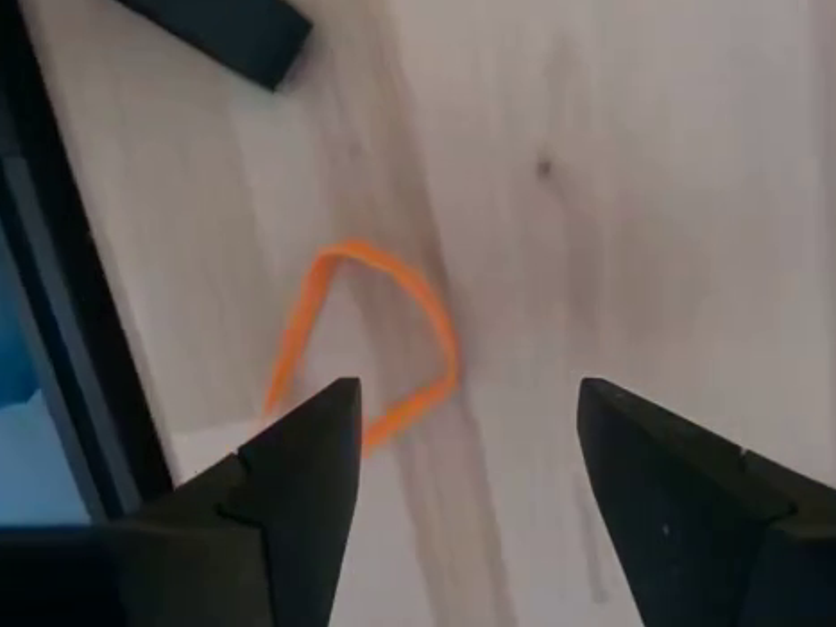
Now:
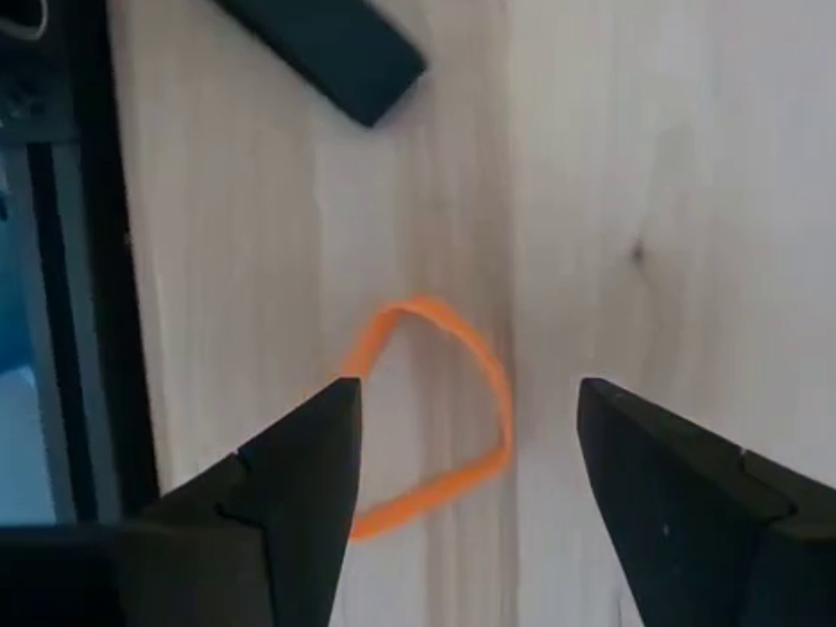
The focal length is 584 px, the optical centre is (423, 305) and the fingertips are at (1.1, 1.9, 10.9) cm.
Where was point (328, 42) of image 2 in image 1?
[216, 16]
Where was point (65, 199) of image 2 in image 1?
[25, 208]
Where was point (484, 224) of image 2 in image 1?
[396, 164]
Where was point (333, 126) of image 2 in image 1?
[245, 94]
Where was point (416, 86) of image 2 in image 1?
[310, 43]
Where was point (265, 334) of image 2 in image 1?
[221, 299]
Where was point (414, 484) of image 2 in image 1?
[379, 411]
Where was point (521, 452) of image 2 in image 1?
[469, 374]
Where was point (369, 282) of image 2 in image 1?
[302, 233]
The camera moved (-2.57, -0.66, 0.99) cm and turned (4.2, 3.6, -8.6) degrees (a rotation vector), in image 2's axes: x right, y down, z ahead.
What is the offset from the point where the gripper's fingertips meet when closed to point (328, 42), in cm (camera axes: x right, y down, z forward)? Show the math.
Match in image 1: (216, 16)
Lens distortion: small
With the camera's turn undone = (216, 16) rotated by (-4.2, -3.6, 8.6) degrees = (224, 32)
Disparity in x = 224 - 328 = -104 px
Pixels from centre = 224 - 423 = -199 px
Depth = (focal length * move right - pixels from centre * move ahead) / disparity = (584 * (-2.57) - (-199) * 0.99) / (-104) = (-1500.88 - (-197.01)) / (-104) = -1303.87 / (-104) = 12.5 cm
Right of the camera = (x - centre x) * depth / focal length = (328 - 423) * 12.5 / 584 = -2.0 cm
Down from the camera = (y - centre y) * depth / focal length = (42 - 305) * 12.5 / 584 = -5.6 cm
Offset = (right, down, depth) - fingertips = (-2.0, -5.6, 12.5) - (1.1, 1.9, 10.9) = (-3.1, -7.5, 1.6) cm
If I closed now, would that point be between the fingertips? no
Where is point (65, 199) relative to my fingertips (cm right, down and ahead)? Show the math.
Match in image 1: (25, 208)
Lens distortion: small
With the camera's turn undone = (25, 208) rotated by (-4.2, -3.6, 8.6) degrees = (-8, 185)
Disparity in x = -8 - 65 = -73 px
Pixels from centre = -8 - 423 = -431 px
Depth = (focal length * move right - pixels from centre * move ahead) / disparity = (584 * (-2.57) - (-431) * 0.99) / (-73) = (-1500.88 - (-426.69)) / (-73) = -1074.19 / (-73) = 14.7 cm
Right of the camera = (x - centre x) * depth / focal length = (65 - 423) * 14.7 / 584 = -9.0 cm
Down from the camera = (y - centre y) * depth / focal length = (199 - 305) * 14.7 / 584 = -2.7 cm
Offset = (right, down, depth) - fingertips = (-9.0, -2.7, 14.7) - (1.1, 1.9, 10.9) = (-10.1, -4.6, 3.8) cm
If I closed now, would that point be between the fingertips? no
